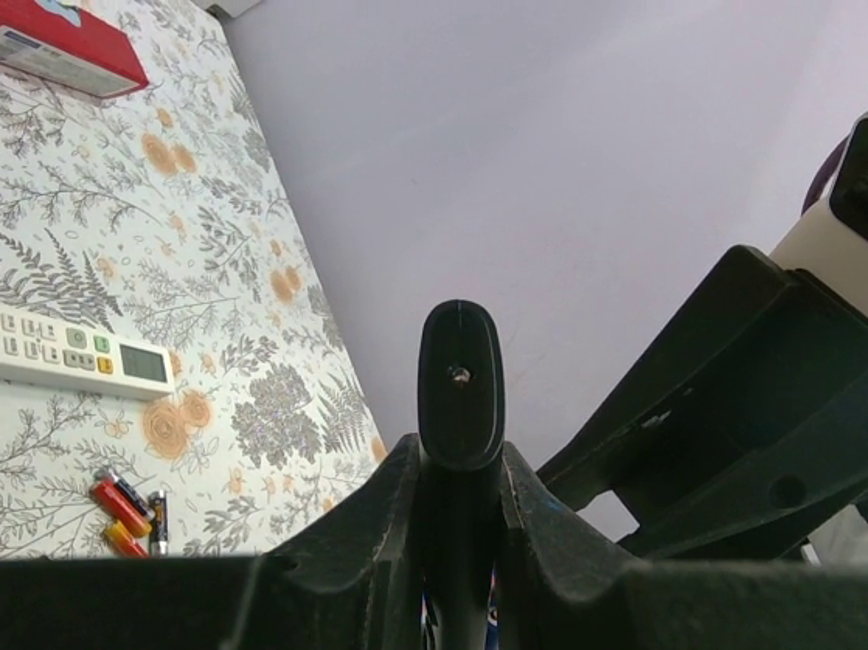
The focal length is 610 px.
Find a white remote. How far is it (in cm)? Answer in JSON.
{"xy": [28, 348], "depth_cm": 32.3}
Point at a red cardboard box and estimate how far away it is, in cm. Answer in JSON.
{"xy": [55, 42], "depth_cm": 39.2}
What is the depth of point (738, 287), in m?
0.18
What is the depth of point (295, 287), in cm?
71.1
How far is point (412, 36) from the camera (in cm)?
77.6
